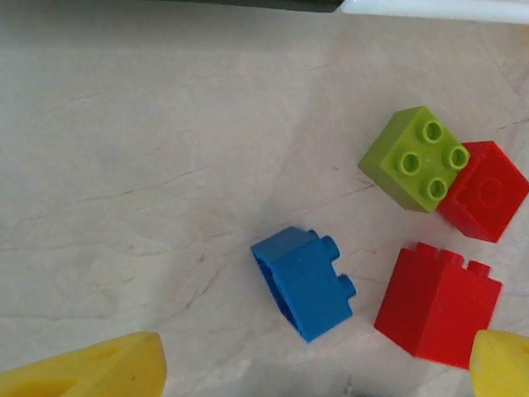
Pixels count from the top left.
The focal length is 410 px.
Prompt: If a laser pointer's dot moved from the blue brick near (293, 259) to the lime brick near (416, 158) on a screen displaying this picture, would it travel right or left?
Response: right

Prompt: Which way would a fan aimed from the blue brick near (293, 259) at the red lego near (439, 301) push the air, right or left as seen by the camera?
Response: right

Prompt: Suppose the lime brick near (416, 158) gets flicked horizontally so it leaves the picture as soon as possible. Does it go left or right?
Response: right

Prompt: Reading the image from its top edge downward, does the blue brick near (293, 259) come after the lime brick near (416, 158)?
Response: yes

